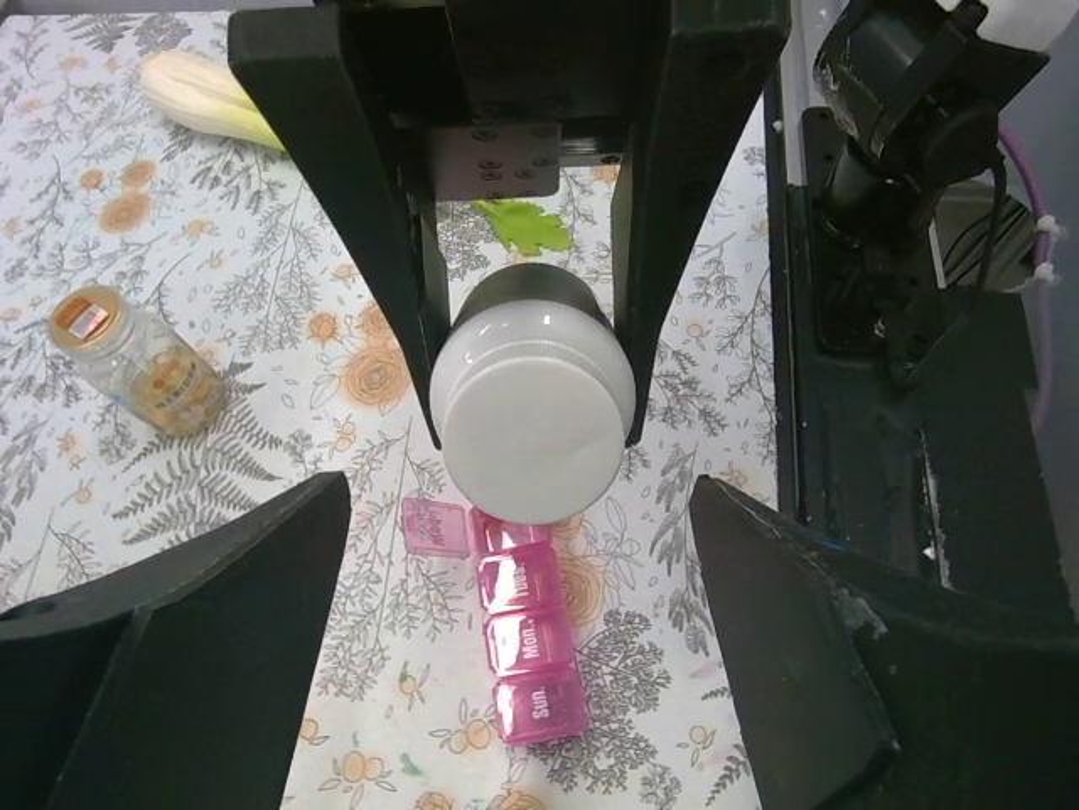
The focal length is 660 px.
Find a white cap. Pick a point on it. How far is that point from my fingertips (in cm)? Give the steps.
Where the fingertips would meet: at (520, 491), depth ~ 14.9 cm
White cap: at (533, 395), depth ~ 13.4 cm
Forward = object depth - fingertip depth = 13.4 - 14.9 = -1.5 cm
Right of the fingertips ~ 0.3 cm
Down from the fingertips ~ -2.1 cm
Straight-line distance = sqrt(forward**2 + right**2 + down**2) = sqrt((-1.5)**2 + 0.3**2 + (-2.1)**2) = 2.6 cm
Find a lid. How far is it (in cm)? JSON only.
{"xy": [88, 316], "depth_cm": 32.6}
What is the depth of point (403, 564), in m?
0.35
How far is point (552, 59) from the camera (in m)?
0.14
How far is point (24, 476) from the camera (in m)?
0.40
